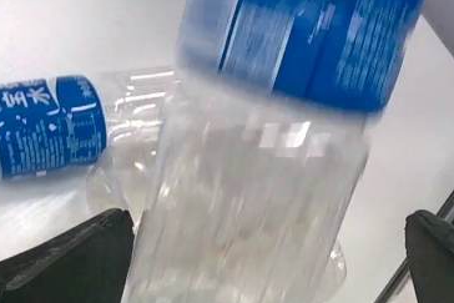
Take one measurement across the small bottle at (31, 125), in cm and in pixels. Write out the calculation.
Actual size ≈ 5.9 cm
Endpoints: (26, 82), (38, 174)
Apparent size = sqrt((38 - 26)^2 + (174 - 82)^2) = 93 px
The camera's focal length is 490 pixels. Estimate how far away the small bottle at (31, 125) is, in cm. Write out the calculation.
Depth = focal length * actual size / apparent size = 490 * 5.9 / 93 = 31.1 cm
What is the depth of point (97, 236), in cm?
12.2
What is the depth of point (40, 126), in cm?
29.8
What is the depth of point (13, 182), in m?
0.33
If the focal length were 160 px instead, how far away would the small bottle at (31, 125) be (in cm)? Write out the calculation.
Depth = focal length * actual size / apparent size = 160 * 5.9 / 93 = 10.2 cm
